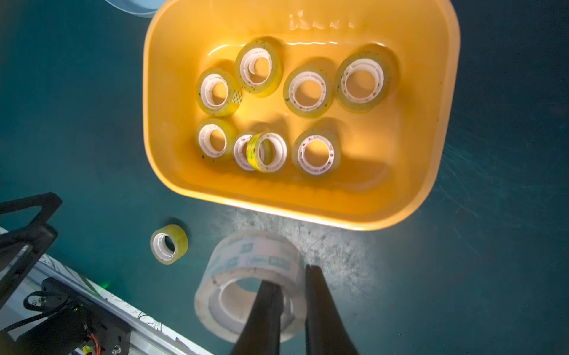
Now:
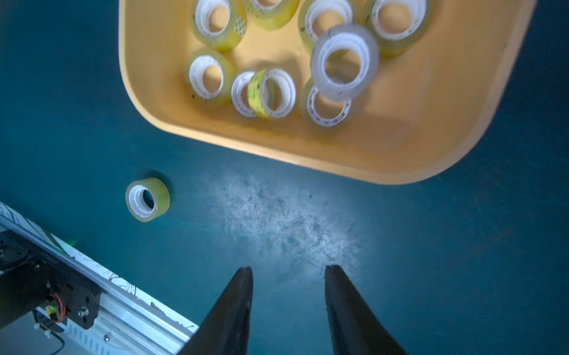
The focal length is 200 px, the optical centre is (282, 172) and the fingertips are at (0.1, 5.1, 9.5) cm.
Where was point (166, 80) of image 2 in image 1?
[180, 146]
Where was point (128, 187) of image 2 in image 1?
[152, 235]
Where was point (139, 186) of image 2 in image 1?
[161, 233]
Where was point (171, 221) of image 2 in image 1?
[190, 261]
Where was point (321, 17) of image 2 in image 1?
[302, 85]
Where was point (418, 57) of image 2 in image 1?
[386, 111]
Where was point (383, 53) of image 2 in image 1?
[355, 112]
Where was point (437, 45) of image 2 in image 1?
[399, 100]
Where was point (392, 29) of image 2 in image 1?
[360, 93]
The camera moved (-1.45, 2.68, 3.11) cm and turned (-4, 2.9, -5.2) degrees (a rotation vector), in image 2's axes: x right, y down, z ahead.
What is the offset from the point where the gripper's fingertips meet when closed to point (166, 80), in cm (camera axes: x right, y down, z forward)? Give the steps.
Same point in image 1: (180, 146)
Lens distortion: small, but non-square pixels can throw off triangulation
Depth ≈ 17.7 cm
Right of the camera ≈ -10.4 cm
Down from the camera ≈ -7.7 cm
Offset = (right, down, depth) − fingertips = (-10.4, -7.7, 17.7) − (0.1, 5.1, 9.5) = (-10.5, -12.8, 8.2) cm
Between the fingers? no
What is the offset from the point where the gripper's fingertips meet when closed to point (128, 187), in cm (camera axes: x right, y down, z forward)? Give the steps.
Same point in image 1: (152, 235)
Lens distortion: small, but non-square pixels can throw off triangulation
Depth ≈ 22.8 cm
Right of the camera ≈ -17.7 cm
Down from the camera ≈ 1.6 cm
Offset = (right, down, depth) − fingertips = (-17.7, 1.6, 22.8) − (0.1, 5.1, 9.5) = (-17.8, -3.5, 13.3) cm
Between the fingers? no
